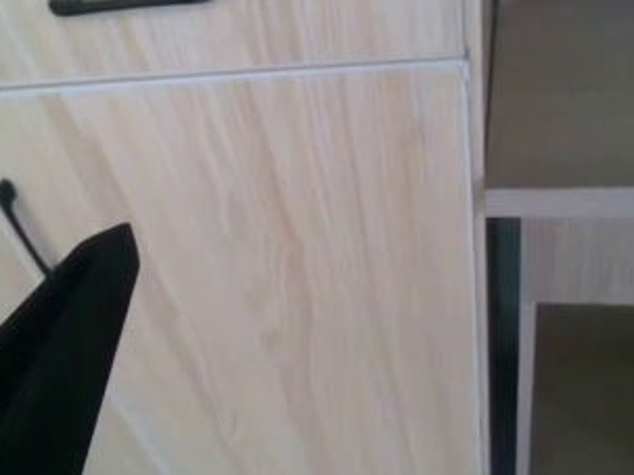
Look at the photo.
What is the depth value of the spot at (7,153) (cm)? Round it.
54 centimeters
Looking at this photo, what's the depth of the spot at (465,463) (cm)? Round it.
72 centimeters
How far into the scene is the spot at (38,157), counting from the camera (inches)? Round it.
21 inches
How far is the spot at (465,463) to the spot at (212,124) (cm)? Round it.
46 centimeters
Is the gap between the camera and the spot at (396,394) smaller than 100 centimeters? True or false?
true
